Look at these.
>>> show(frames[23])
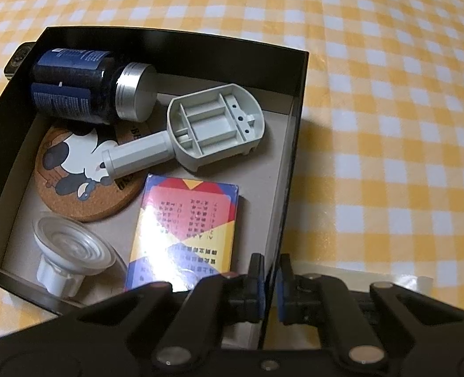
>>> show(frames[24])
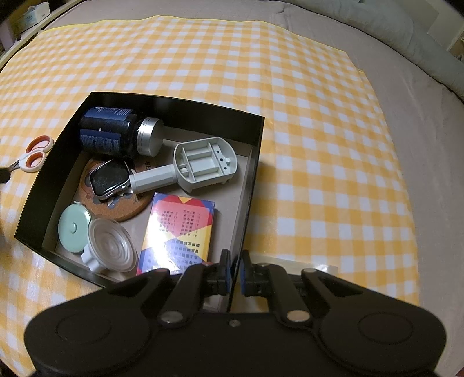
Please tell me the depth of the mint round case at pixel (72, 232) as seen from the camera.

6.7 inches

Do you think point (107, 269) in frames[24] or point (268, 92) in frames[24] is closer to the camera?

Point (107, 269) in frames[24]

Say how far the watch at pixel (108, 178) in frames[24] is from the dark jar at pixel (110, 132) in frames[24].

1.9 inches

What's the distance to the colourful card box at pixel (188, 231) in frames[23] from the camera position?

7.6 inches

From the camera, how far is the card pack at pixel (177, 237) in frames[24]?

7.3 inches

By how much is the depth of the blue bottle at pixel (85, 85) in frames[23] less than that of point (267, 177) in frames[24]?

2.1 inches

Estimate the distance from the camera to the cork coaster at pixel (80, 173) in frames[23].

8.7 inches

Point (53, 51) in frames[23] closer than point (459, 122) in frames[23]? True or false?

True

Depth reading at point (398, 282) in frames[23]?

7.8 inches

